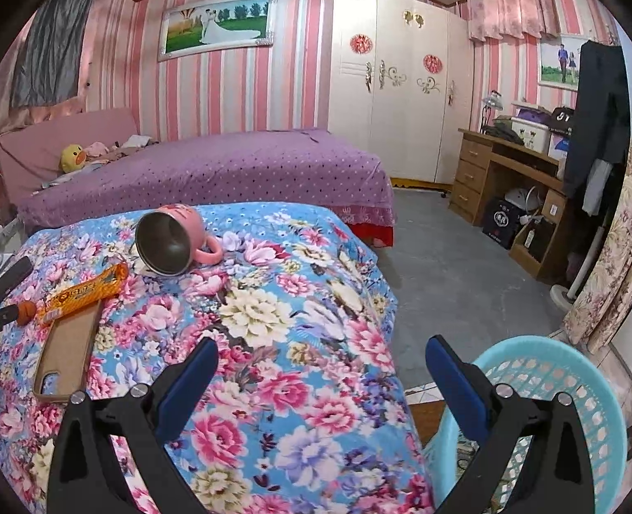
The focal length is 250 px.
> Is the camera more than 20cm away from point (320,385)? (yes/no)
no
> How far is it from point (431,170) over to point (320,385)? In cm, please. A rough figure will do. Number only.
271
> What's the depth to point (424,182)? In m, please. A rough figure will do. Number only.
2.43
